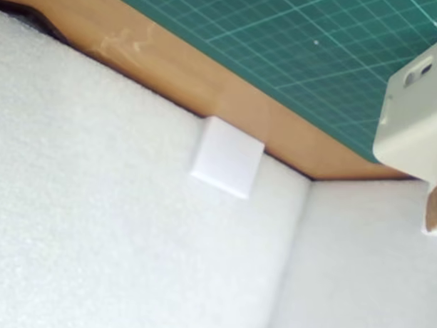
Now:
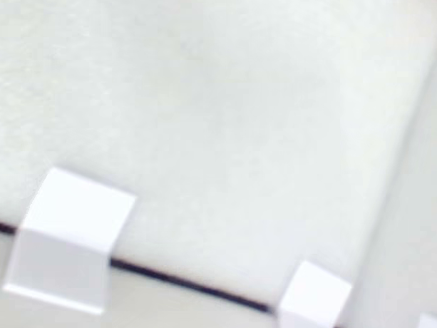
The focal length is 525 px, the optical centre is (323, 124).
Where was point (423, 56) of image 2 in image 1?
[279, 250]
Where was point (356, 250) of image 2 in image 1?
out of view
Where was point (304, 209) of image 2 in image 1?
out of view
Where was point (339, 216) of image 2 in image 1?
out of view
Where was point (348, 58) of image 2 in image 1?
[193, 280]
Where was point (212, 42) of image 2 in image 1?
[14, 316]
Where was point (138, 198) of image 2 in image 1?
out of view
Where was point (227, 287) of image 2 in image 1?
out of view
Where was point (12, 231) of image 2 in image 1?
out of view
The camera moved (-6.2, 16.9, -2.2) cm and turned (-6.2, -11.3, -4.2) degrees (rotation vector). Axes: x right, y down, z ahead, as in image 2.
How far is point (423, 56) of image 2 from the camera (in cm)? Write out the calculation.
Same point in image 1: (279, 250)
Lens distortion: small
Corrected for the turn = (279, 250) rotated by (6.2, 11.3, 4.2) degrees = (376, 192)
Disparity in y = 192 - 56 = 136 px
Pixels from centre = 192 - 124 = 68 px
Depth = (focal length × move down - pixels from centre × move ahead) / disparity = (525 × 16.9 - 68 × (-2.2)) / 136 = (8872.5 - (-149.6)) / 136 = 9022.1 / 136 = 66.3 cm
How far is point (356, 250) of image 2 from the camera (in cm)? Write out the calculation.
Same point in image 1: out of view, so can't triangulate
Depth ≈ 61.9 cm
